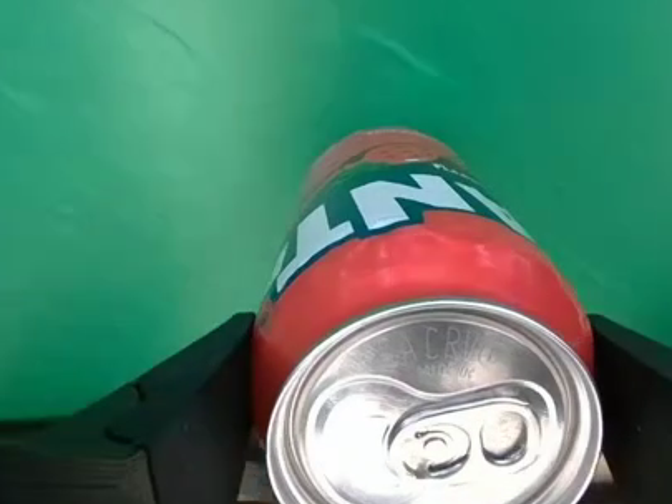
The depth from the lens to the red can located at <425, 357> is 0.084 metres.
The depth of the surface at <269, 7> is 0.202 metres.
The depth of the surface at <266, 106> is 0.213 metres.
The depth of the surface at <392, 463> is 0.088 metres.
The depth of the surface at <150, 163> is 0.219 metres.
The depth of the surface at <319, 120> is 0.215 metres.
